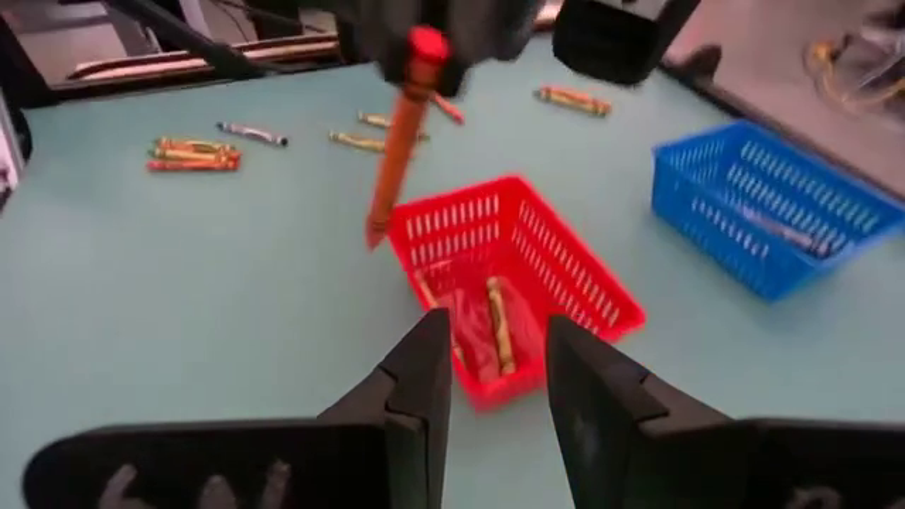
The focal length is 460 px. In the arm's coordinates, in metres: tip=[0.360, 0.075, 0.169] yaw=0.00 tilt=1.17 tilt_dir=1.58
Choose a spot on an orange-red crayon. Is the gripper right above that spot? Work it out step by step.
Orange-red crayon: at (426, 37)
Where the gripper would land: below the image
Error right in the image: about -0.016 m
Error up in the image: about 0.037 m
Image right, in the arm's axes = (cos(yaw), sin(yaw)) = (cos(0.00), sin(0.00)) = (1.000, 0.000)
Image up, in the arm's axes = (-sin(yaw), cos(yaw)) = (0.000, 1.000)
Move = error right * image right + error up * image up = -0.016 * (1.000, 0.000) + 0.037 * (0.000, 1.000) = (-0.016, 0.037) m
Goal = tip + move = (0.360, 0.075) + (-0.016, 0.037) = (0.344, 0.112) m
Distance to move = sqrt((-0.016)^2 + 0.037^2) = 0.040 m
Lined up (within 0.02 m)? 0.040 >= 0.02, so no
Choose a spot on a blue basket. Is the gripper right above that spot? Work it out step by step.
Blue basket: at (768, 209)
Where the gripper would land: below the image
Error right in the image: about 0.262 m
Error up in the image: about 0.260 m
Image right, in the arm's axes = (cos(yaw), sin(yaw)) = (cos(0.00), sin(0.00)) = (1.000, 0.000)
Image up, in the arm's axes = (-sin(yaw), cos(yaw)) = (0.000, 1.000)
Move = error right * image right + error up * image up = 0.262 * (1.000, 0.000) + 0.260 * (0.000, 1.000) = (0.262, 0.260) m
Goal = tip + move = (0.360, 0.075) + (0.262, 0.260) = (0.622, 0.335) m
Distance to move = sqrt(0.262^2 + 0.260^2) = 0.369 m
Lined up (within 0.02 m)? 0.369 >= 0.02, so no
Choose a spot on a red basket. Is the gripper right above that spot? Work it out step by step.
Red basket: at (473, 233)
Where the gripper would land: below the image
Error right in the image: about -0.004 m
Error up in the image: about 0.208 m
Image right, in the arm's axes = (cos(yaw), sin(yaw)) = (cos(0.00), sin(0.00)) = (1.000, 0.000)
Image up, in the arm's axes = (-sin(yaw), cos(yaw)) = (0.000, 1.000)
Move = error right * image right + error up * image up = -0.004 * (1.000, 0.000) + 0.208 * (0.000, 1.000) = (-0.004, 0.208) m
Goal = tip + move = (0.360, 0.075) + (-0.004, 0.208) = (0.356, 0.283) m
Distance to move = sqrt((-0.004)^2 + 0.208^2) = 0.208 m
Lined up (within 0.02 m)? 0.208 >= 0.02, so no
